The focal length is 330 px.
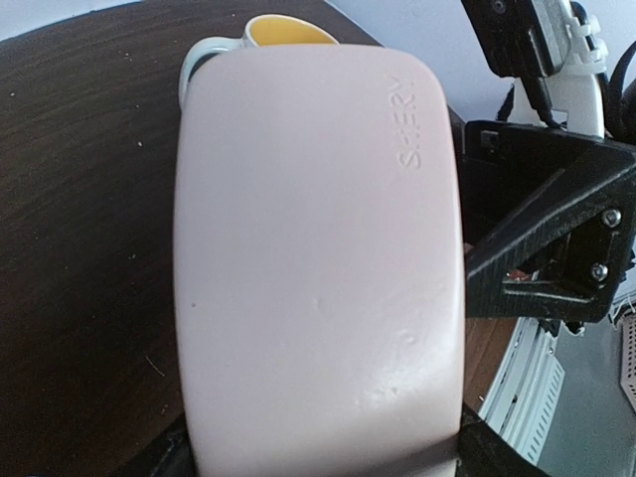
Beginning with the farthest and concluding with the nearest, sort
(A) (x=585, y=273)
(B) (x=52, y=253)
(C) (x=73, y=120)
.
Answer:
(C) (x=73, y=120), (B) (x=52, y=253), (A) (x=585, y=273)

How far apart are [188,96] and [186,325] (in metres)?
0.06

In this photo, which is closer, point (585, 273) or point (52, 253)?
point (585, 273)

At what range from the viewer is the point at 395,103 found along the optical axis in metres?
0.07

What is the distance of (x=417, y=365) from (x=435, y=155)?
1.95 inches

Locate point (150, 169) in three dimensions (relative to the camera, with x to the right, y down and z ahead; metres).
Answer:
(-0.154, -0.069, 0.260)

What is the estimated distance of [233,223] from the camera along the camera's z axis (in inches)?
2.80

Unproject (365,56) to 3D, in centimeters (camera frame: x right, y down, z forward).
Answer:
(1.0, -4.9, 7.6)

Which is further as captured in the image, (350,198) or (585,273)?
(585,273)

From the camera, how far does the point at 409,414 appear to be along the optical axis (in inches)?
2.80

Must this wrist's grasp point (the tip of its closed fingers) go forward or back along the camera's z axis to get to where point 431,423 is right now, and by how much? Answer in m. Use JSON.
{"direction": "back", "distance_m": 0.022}

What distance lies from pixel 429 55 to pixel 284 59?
0.66 meters

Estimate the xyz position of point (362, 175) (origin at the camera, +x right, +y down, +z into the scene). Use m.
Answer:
(0.008, -0.016, 0.074)

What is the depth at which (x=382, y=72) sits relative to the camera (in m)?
0.08

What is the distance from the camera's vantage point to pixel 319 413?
0.07 m

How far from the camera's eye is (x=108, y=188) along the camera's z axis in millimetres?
236

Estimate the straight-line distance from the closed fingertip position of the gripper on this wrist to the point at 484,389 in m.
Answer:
0.29

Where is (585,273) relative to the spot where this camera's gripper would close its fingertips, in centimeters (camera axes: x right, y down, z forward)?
(9.4, -4.4, 0.4)

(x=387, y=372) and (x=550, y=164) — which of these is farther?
(x=550, y=164)

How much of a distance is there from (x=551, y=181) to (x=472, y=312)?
4.9 cm

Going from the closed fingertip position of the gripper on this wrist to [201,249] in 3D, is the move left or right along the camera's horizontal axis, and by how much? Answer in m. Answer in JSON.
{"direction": "left", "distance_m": 0.029}

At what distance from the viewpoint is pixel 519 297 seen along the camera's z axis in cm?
8.9

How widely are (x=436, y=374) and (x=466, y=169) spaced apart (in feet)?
0.40

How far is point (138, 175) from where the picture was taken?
0.828 ft

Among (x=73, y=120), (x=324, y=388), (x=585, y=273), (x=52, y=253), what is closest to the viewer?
(x=324, y=388)

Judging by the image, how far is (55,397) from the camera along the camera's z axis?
0.513ft

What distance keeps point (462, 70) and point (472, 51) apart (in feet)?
0.15
